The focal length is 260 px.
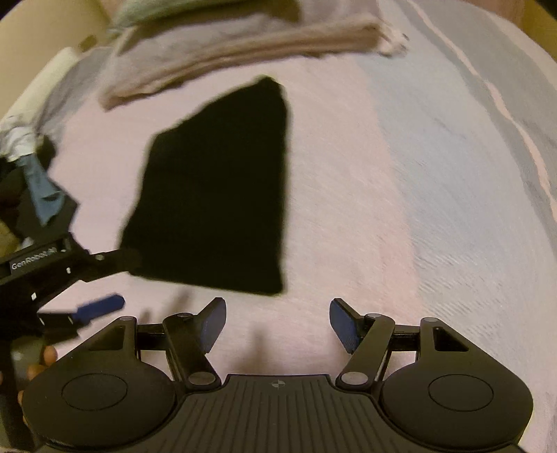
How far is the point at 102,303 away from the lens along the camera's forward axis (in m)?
0.210

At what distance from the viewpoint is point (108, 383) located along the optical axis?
47 millimetres

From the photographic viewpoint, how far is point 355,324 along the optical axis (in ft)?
0.301

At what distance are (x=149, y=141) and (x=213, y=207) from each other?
21.6 cm

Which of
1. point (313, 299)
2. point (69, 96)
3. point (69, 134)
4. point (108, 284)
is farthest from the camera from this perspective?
point (69, 96)

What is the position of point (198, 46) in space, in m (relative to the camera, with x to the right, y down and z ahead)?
(-0.139, -0.380, 0.397)

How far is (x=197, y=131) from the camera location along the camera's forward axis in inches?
13.38

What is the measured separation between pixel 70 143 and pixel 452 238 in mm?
792

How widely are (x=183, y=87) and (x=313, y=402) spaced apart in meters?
0.544

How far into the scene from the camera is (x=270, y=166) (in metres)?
0.282

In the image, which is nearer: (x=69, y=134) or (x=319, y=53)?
(x=319, y=53)

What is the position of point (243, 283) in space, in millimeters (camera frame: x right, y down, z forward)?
(-24, 43, 238)

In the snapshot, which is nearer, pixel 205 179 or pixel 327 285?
pixel 327 285

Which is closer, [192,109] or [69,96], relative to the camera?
[192,109]

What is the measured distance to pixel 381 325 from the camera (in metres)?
0.084

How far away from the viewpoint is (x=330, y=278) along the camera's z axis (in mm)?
224

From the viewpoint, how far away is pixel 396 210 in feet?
0.780

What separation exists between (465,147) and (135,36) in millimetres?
653

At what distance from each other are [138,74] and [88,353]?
1.918 ft

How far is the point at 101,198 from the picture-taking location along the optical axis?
35.3cm

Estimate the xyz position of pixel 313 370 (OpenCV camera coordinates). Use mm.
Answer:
(38, 113, 197)

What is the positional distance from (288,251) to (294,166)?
104 mm

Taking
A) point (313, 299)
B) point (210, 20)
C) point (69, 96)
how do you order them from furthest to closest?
1. point (69, 96)
2. point (210, 20)
3. point (313, 299)
